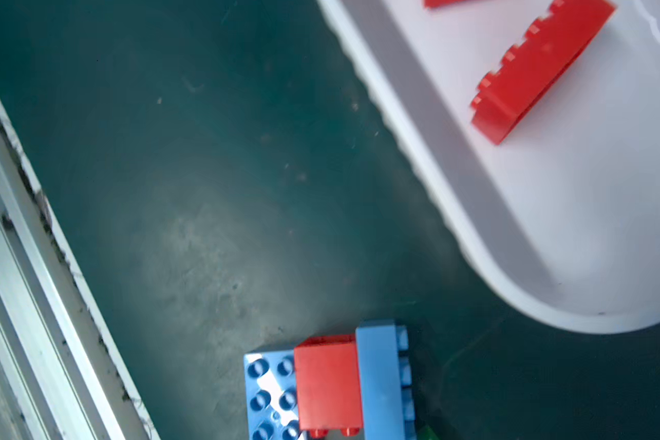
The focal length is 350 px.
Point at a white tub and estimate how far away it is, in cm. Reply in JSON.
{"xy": [659, 179], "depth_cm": 17.8}
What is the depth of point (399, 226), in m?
0.196
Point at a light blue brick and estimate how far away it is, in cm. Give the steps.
Pixel: (389, 439)
Edge pixels: (361, 398), (410, 394)
Size in the image = √((410 - 361)² + (398 - 394)²) = 49 px
True size ≈ 2.4 cm
Depth = focal length × true size / size in the image = 350 × 2.4 / 49 = 17.1 cm
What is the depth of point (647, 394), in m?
0.177
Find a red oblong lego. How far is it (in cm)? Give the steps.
Pixel: (560, 34)
Edge pixels: (520, 44), (557, 78)
Size in the image = √((557 - 520)² + (78 - 44)²) = 50 px
True size ≈ 2.3 cm
Depth = focal length × true size / size in the image = 350 × 2.3 / 50 = 16.1 cm
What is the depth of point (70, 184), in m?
0.226
